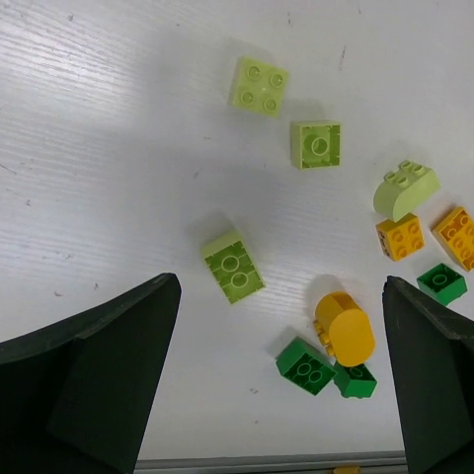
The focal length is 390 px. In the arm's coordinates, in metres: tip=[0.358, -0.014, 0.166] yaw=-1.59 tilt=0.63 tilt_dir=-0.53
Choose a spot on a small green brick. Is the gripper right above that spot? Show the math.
Small green brick: at (442, 283)
Spot straight below the gripper: (213, 196)
Error right in the picture ≈ 0.204 m
Error up in the picture ≈ -0.091 m
Picture right, in the arm's axes = (cos(yaw), sin(yaw)) = (cos(-1.59), sin(-1.59)) = (-0.019, -1.000)
Picture up, in the arm's axes = (-sin(yaw), cos(yaw)) = (1.000, -0.019)
Move = error right · picture right + error up · picture up = 0.204 · (-0.019, -1.000) + (-0.091) · (1.000, -0.019) = (-0.095, -0.202) m
New position = tip + move = (0.358, -0.014) + (-0.095, -0.202) = (0.263, -0.216) m
Length of the move = √((-0.095)² + (-0.202)²) = 0.223 m
Lined up (within 0.02 m)? 0.223 ≥ 0.02, so no
